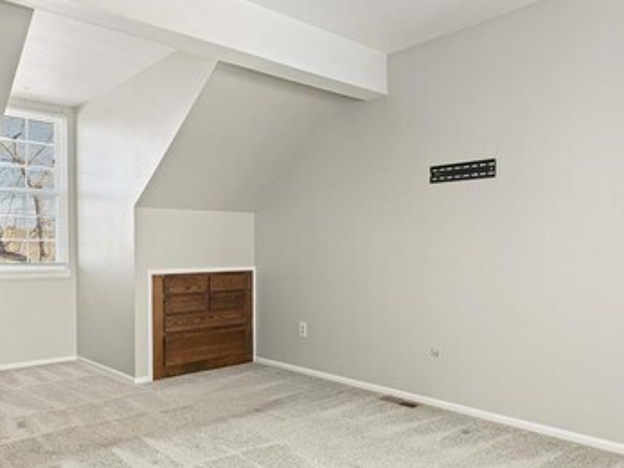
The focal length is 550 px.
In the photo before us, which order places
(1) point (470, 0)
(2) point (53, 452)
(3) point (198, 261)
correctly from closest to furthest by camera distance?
(2) point (53, 452) < (1) point (470, 0) < (3) point (198, 261)

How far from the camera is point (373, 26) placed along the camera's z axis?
355cm

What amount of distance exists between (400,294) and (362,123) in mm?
1303

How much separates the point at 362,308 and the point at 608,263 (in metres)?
1.70

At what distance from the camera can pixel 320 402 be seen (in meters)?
3.82

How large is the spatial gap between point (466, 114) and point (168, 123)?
2025 mm

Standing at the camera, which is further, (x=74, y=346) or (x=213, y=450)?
(x=74, y=346)

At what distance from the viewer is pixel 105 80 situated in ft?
14.1

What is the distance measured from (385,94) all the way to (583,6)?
1287mm

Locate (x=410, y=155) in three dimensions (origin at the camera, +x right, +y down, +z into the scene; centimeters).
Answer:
(66, -53, 393)

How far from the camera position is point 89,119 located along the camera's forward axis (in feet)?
16.0

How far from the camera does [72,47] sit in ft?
11.8

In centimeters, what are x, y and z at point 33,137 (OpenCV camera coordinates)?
(-261, -90, 489)

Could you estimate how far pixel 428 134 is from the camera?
382 cm

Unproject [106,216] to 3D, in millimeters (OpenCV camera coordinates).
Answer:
(-1783, -146, 4579)

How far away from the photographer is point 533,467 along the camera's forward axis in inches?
110

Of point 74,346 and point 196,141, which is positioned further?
point 74,346

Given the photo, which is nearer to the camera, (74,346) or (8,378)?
(8,378)

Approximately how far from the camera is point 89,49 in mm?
3632

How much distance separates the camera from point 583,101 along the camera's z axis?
315 centimetres

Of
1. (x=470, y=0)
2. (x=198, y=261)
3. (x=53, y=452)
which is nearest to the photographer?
(x=53, y=452)

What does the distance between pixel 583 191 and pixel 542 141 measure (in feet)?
1.22

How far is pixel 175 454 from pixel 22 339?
2624 mm
